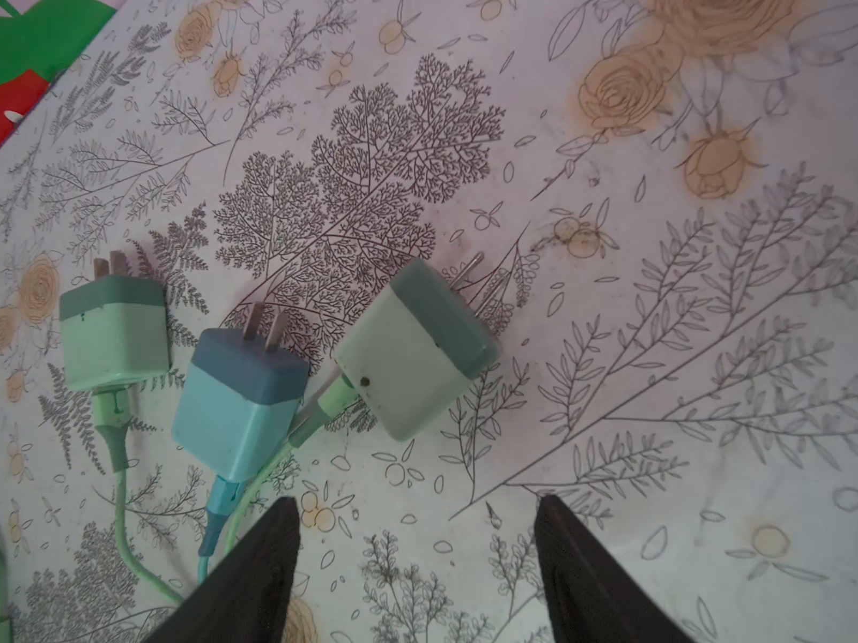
What's the distance from the claw tips to the pale green plug located at <422, 356> (metres)? A rough figure will do. Reply in plain English. Around 0.04 m, I'd say.
What is the lateral distance, with direction, from the gripper tips to the blue plug located at <237, 401> (metres)? A rough figure will do. Reply in plain English. 0.07 m to the left to line up with the blue plug located at <237, 401>.
Forward gap along the gripper's axis between gripper tips and the blue plug located at <237, 401> (metres)? A rough figure will do. Reply in plain English. 0.05 m ahead.
